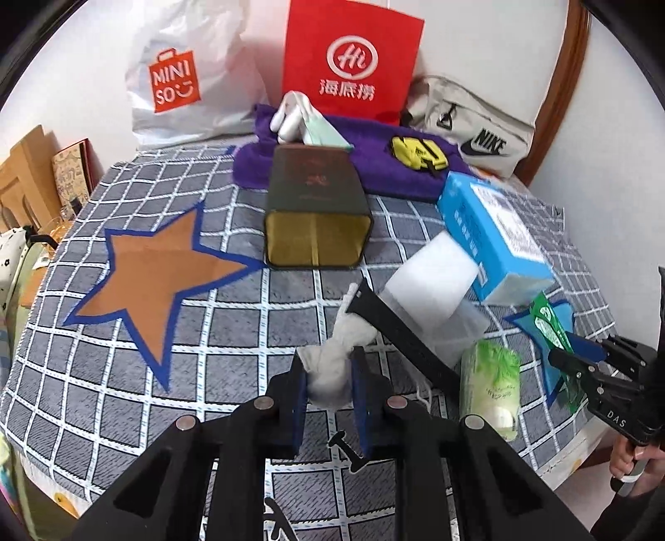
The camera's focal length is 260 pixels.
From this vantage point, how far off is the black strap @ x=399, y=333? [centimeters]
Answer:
about 14.5 cm
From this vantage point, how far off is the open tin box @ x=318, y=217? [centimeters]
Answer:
about 17.2 cm
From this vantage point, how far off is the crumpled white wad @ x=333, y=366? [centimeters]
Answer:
about 11.2 cm
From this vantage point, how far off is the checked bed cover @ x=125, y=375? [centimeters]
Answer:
about 13.6 cm
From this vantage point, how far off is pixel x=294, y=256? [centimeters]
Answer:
about 20.5 cm
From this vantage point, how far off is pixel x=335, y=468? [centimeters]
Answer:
about 12.9 cm
